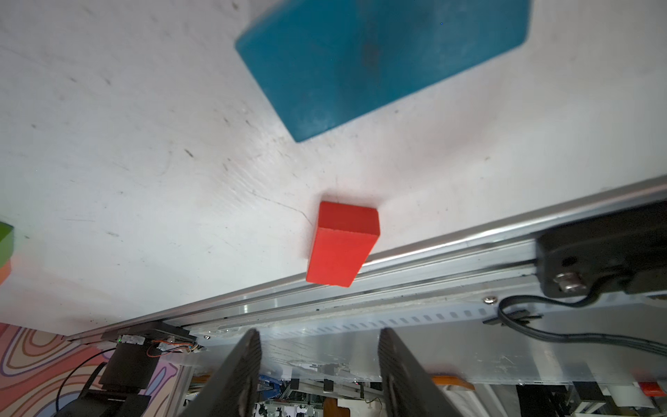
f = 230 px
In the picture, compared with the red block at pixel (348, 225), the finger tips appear lower.
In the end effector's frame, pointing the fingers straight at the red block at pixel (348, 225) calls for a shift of 1.1 centimeters right and 3.1 centimeters up.
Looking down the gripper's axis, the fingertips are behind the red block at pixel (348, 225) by 3.4 centimeters.
